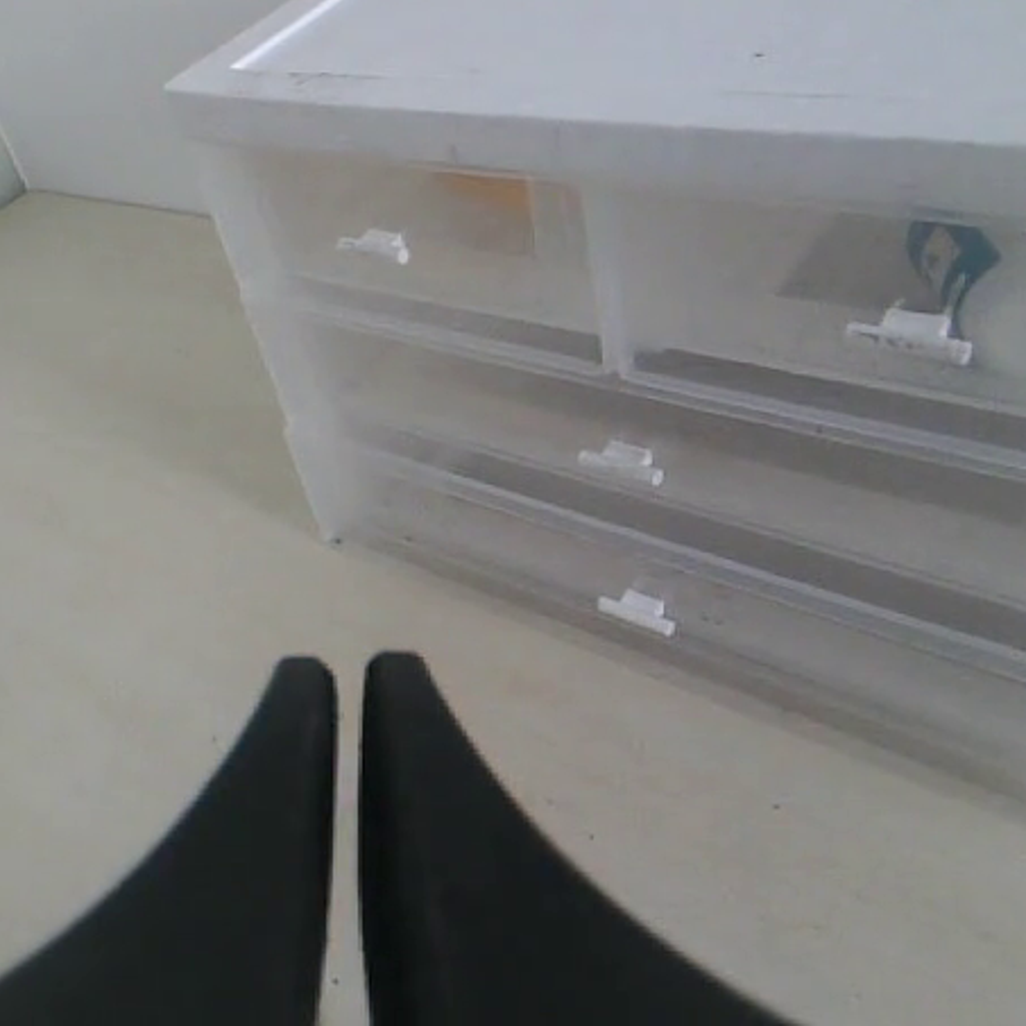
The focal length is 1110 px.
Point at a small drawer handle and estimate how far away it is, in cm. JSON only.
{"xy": [626, 460], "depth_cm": 40.4}
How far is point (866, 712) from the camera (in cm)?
40.5
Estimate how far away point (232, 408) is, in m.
0.691
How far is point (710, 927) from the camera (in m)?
0.374
